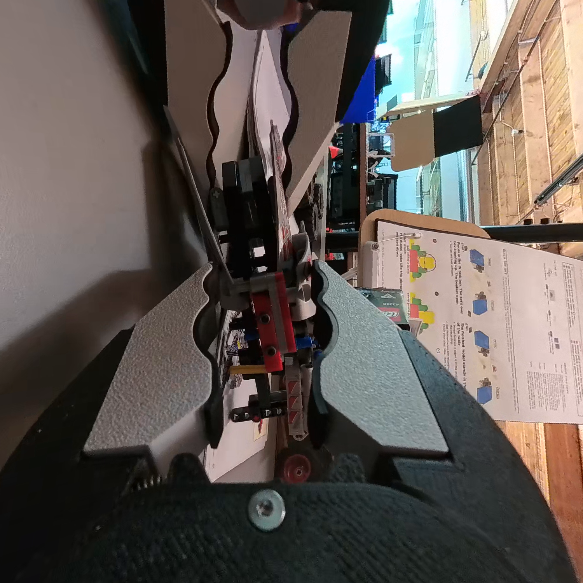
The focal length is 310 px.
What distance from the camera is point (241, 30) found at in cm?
25.1

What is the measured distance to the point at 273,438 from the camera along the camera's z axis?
13.59 inches

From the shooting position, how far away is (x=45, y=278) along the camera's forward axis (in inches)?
3.79

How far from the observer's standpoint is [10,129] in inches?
3.37

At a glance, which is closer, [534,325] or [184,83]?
[184,83]

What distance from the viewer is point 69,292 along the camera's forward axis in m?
0.105

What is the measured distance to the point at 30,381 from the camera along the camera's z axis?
92mm

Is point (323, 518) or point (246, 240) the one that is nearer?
point (323, 518)

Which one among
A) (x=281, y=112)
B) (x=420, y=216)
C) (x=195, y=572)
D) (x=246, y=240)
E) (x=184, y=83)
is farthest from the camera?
(x=420, y=216)

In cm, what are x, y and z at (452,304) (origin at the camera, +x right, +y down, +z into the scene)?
(24.5, 2.0, 51.0)

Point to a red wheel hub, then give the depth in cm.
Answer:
(296, 469), 34.4 cm

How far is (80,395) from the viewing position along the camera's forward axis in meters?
0.068

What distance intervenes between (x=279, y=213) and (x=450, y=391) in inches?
4.21

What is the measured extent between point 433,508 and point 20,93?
5.76 inches

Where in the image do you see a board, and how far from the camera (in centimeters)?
[498, 322], 52.5 centimeters

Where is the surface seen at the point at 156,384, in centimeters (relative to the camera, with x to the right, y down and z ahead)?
(-3.3, 2.2, 7.2)

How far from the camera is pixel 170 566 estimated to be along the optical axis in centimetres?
4.2

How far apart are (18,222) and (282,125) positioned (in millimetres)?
333

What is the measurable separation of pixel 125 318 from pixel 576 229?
1.032 m
